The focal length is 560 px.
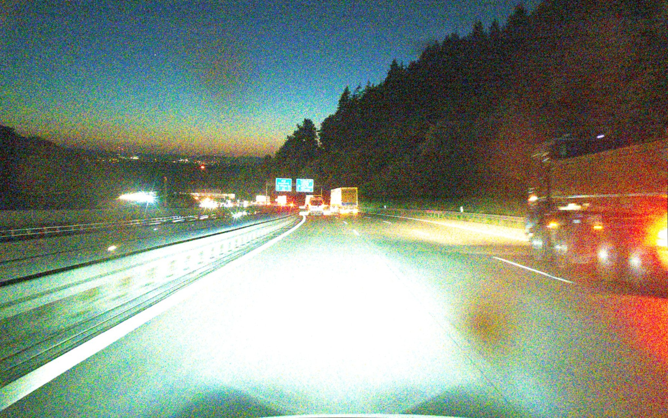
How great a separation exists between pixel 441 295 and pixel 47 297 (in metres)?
6.32

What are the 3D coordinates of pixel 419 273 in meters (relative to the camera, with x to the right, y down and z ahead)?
(1.89, 1.52, 13.30)

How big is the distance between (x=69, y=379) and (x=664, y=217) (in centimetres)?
1042

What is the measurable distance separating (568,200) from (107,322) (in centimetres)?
1152

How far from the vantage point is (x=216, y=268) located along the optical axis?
45.6 feet

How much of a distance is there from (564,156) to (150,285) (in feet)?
34.2

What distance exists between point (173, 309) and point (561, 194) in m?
11.2

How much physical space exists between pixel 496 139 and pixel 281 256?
59969mm

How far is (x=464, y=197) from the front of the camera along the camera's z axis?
212 feet

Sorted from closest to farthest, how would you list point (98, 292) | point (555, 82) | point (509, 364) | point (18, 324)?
1. point (509, 364)
2. point (18, 324)
3. point (98, 292)
4. point (555, 82)

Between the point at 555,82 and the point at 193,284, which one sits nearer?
the point at 193,284

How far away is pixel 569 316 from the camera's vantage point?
26.6 feet

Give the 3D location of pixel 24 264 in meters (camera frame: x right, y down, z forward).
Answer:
(-3.20, 0.57, 5.72)

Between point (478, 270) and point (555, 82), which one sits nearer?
point (478, 270)

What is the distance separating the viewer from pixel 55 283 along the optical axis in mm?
6359

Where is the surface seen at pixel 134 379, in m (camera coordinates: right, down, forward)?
(-1.80, 1.45, 4.92)

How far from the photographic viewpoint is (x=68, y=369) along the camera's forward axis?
5.16 meters

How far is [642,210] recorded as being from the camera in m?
11.1

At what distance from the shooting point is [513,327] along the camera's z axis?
733 centimetres

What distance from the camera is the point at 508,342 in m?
6.54

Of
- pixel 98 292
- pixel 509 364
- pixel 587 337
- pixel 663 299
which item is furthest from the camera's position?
pixel 663 299

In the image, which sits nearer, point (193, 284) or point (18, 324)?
point (18, 324)

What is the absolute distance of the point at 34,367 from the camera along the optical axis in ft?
17.4
